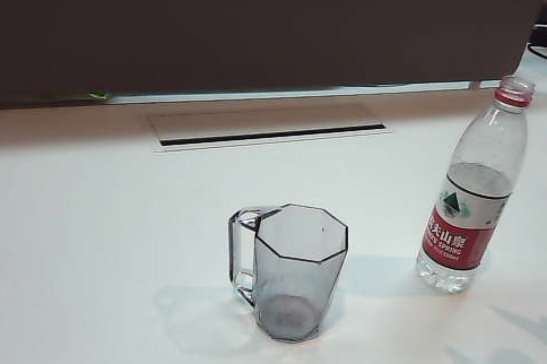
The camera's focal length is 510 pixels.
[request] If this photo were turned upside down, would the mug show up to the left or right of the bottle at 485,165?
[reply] right
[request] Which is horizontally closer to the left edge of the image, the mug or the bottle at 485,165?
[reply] the mug
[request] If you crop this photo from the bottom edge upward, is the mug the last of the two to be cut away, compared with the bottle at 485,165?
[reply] no
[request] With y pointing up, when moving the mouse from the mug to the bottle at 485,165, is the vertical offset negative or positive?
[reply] positive
